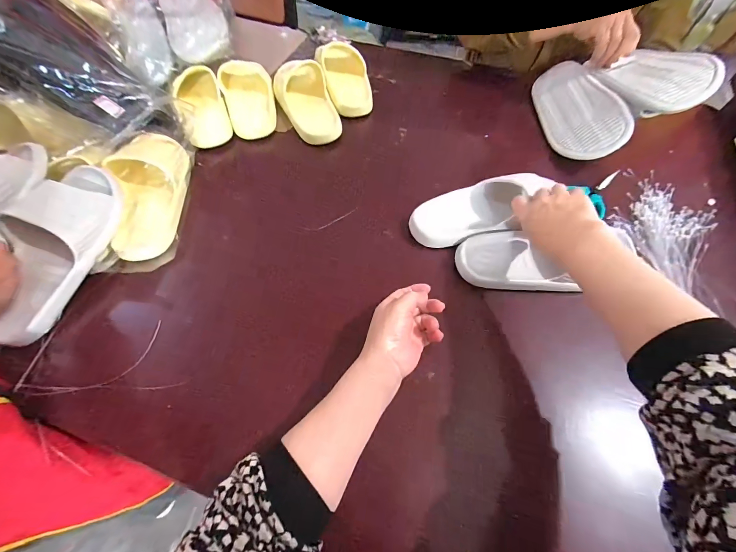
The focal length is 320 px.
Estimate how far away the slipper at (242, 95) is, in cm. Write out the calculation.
Edges: (238, 60), (258, 139)
Actual size across the line of sight: about 17.0 cm
Size in pixels = sqrt((258 - 238)^2 + (139 - 60)^2) = 81 px
Distance = focal length * actual size / size in pixels = 320 * 17.0 / 81 = 67.2 cm
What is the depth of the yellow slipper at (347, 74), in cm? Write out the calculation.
Edges: (332, 41), (362, 116)
Actual size across the line of sight: about 17.6 cm
Size in pixels = sqrt((362 - 332)^2 + (116 - 41)^2) = 81 px
Distance = focal length * actual size / size in pixels = 320 * 17.6 / 81 = 69.5 cm
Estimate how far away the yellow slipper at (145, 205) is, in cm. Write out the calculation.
Edges: (147, 133), (147, 260)
Actual size across the line of sight: about 20.3 cm
Size in pixels = 260 - 133 = 127 px
Distance = focal length * actual size / size in pixels = 320 * 20.3 / 127 = 51.1 cm
